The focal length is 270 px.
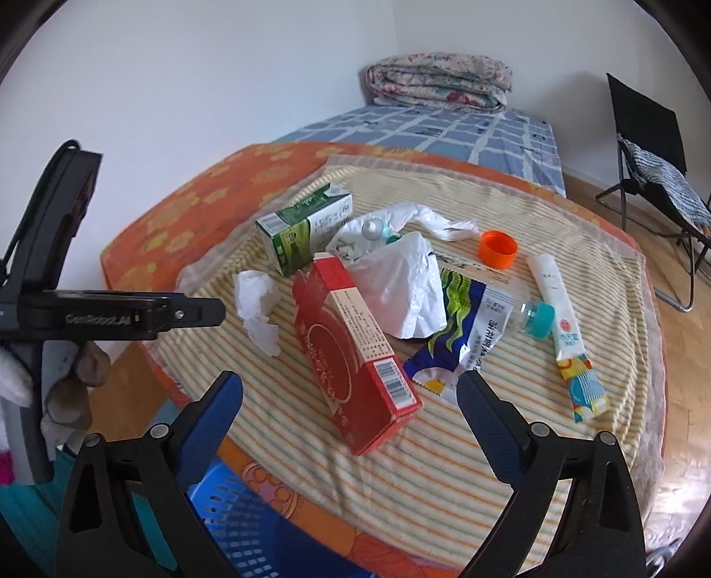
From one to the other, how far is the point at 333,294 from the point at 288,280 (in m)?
0.13

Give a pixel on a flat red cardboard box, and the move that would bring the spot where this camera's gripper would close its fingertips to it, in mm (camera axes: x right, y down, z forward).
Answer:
(351, 351), offset (0, -3, 33)

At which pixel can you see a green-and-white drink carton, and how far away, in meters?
(302, 231), 0.277 meters

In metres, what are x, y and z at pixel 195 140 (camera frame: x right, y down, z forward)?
(-0.494, -0.500, 0.673)

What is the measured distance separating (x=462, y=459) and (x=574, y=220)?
41.3 centimetres

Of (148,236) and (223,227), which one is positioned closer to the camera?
(223,227)

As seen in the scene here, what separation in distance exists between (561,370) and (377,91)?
148.0 cm

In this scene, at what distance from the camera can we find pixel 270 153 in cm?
69.7

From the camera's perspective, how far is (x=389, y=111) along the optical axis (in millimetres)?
1054

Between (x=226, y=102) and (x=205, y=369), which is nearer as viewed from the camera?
(x=205, y=369)

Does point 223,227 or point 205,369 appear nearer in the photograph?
point 205,369

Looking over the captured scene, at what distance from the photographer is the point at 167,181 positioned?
0.66 meters

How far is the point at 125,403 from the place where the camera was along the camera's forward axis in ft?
1.82

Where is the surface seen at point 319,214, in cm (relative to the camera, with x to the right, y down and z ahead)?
(-3.2, -8.6, 27.9)

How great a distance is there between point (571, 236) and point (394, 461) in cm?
38.6

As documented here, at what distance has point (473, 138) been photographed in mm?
696

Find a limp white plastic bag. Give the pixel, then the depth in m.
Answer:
(400, 285), 0.178 m

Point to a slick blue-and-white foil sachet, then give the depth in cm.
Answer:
[462, 329], 19.8 cm

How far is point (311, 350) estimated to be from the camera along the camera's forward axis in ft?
0.72

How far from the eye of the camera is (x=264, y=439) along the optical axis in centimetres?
19.6

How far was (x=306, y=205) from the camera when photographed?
11.58 inches
